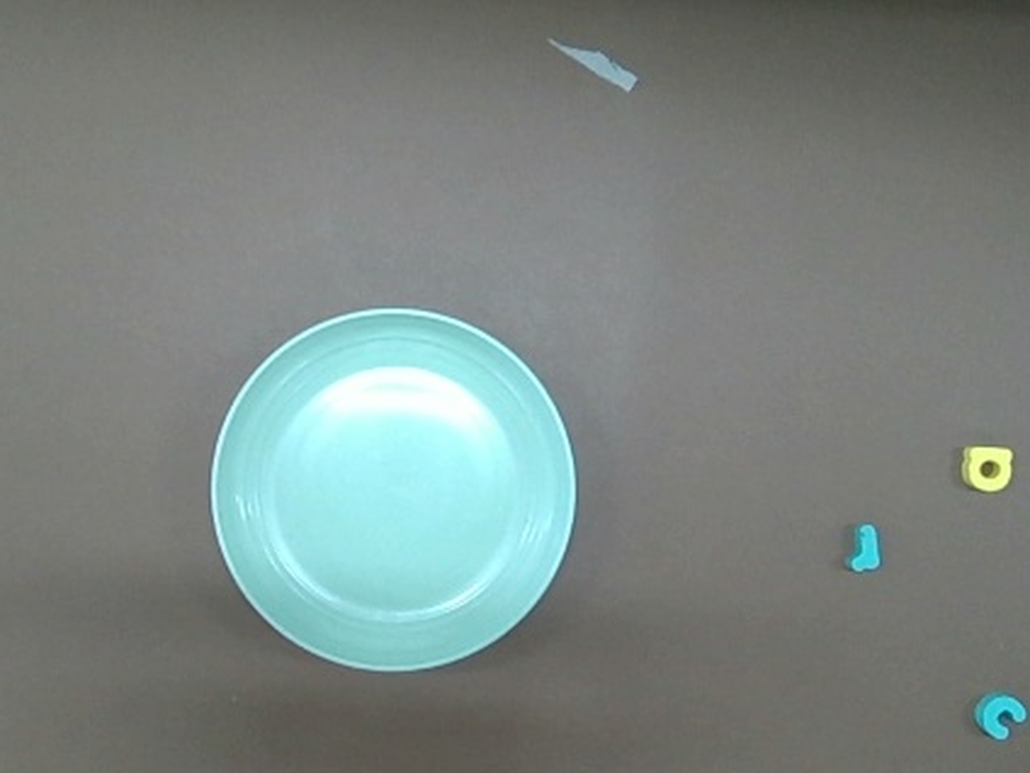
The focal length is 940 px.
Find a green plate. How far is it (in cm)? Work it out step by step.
Position in the image: (392, 467)
Endpoints: (212, 489), (574, 489)
Size in the image = 574 - 212 = 362 px
Physical size: about 19.7 cm
Distance = focal length * physical size / size in the image = 940 * 19.7 / 362 = 51.2 cm
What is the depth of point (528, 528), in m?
0.524
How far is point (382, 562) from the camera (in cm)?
52.9
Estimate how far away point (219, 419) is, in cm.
53.6
